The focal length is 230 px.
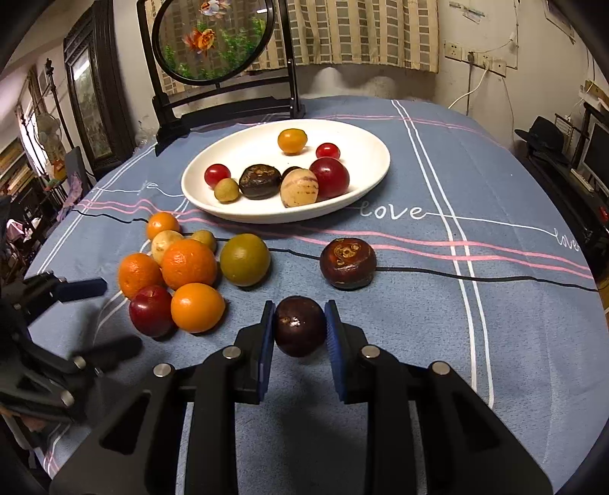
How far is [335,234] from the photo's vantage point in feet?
0.667

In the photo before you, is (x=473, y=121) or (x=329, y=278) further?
(x=473, y=121)

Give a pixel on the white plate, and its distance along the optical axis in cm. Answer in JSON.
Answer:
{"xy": [365, 190], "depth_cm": 19.5}

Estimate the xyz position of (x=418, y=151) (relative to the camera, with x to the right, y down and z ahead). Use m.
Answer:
(0.167, -0.139, 0.283)

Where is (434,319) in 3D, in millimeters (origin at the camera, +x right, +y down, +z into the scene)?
(90, 48, 135)

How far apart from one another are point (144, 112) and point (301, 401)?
176.8 centimetres

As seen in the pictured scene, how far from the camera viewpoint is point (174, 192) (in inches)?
11.79

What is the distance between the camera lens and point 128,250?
0.737ft

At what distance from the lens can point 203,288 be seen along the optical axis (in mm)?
149

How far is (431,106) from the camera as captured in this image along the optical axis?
436 millimetres

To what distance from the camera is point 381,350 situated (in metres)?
0.077

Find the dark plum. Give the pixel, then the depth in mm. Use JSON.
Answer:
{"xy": [300, 326], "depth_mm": 104}

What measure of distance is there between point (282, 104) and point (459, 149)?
35.3 cm

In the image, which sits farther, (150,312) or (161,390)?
(150,312)

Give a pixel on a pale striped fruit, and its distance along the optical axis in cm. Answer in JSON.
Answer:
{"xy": [299, 187], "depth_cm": 19.2}

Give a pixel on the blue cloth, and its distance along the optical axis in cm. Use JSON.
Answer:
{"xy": [476, 305], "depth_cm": 13.2}

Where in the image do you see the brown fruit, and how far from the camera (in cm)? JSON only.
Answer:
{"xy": [347, 263], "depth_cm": 15.9}

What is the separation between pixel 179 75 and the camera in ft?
1.233

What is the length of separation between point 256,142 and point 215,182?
12.9cm

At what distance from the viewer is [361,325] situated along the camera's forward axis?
0.471 ft

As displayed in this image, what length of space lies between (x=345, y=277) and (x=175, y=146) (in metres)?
0.506

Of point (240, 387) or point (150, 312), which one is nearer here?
point (240, 387)
